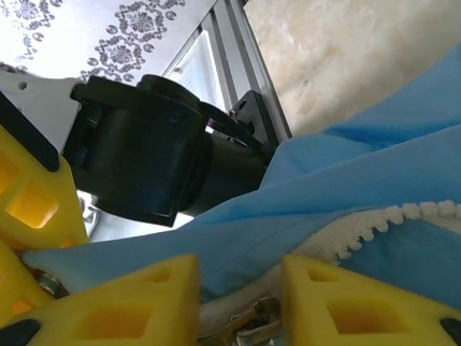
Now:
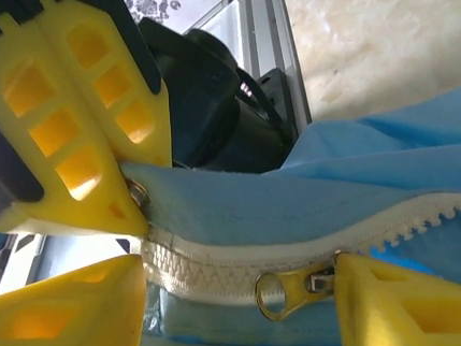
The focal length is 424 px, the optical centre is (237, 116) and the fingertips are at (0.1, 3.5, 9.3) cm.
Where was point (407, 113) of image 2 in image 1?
[371, 114]
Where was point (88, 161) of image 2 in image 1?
out of view
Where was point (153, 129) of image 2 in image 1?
[57, 208]
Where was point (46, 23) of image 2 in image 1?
out of view
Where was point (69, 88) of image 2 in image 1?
out of view
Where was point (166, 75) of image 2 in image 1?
[123, 129]
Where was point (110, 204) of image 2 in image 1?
[15, 301]
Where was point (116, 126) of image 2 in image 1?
[8, 216]
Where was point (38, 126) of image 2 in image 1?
out of view
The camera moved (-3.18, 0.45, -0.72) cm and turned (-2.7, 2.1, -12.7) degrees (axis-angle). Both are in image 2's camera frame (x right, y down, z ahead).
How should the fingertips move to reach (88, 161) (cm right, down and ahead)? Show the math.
Same point in image 1: out of view, so can't triangulate
Depth ≈ 10.0 cm
Right of the camera = (x − centre x) × depth ÷ focal length = (88 − 237) × 10.0 ÷ 424 = -3.5 cm
Down from the camera = (y − centre y) × depth ÷ focal length = (161 − 116) × 10.0 ÷ 424 = 1.1 cm
From the fingertips = (right, down, depth) − fingertips = (-3.5, 1.1, 10.0) − (0.1, 3.5, 9.3) = (-3.6, -2.4, 0.7) cm
Between the fingers? no
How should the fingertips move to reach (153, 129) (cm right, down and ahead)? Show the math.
Same point in image 1: (57, 208)
Lens distortion: small
Without the rotation = (57, 208) rotated by (2.7, -2.1, 12.7) degrees = (26, 145)
Shift in x = 26 − 153 = -127 px
Pixels from centre = 26 − 237 = -211 px
Depth = (focal length × move right − pixels from centre × move ahead) ÷ shift = (424 × (-3.18) − (-211) × (-0.72)) ÷ (-127) = (-1348.32 − 151.92) ÷ (-127) = -1500.24 ÷ (-127) = 11.8 cm
Right of the camera = (x − centre x) × depth ÷ focal length = (153 − 237) × 11.8 ÷ 424 = -2.3 cm
Down from the camera = (y − centre y) × depth ÷ focal length = (129 − 116) × 11.8 ÷ 424 = 0.4 cm
From the fingertips = (right, down, depth) − fingertips = (-2.3, 0.4, 11.8) − (0.1, 3.5, 9.3) = (-2.4, -3.1, 2.5) cm
Between the fingers? no
